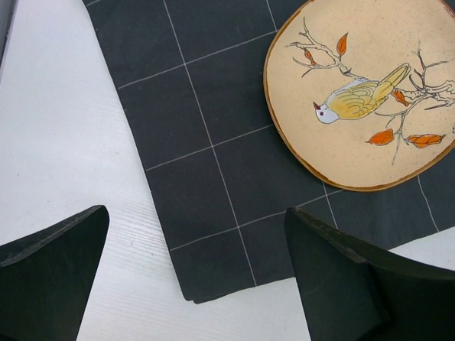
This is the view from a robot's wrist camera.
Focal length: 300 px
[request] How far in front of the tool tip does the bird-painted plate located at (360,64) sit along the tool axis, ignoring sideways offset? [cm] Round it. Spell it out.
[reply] nineteen centimetres
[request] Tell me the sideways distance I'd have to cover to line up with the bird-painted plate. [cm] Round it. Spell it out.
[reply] sixteen centimetres right
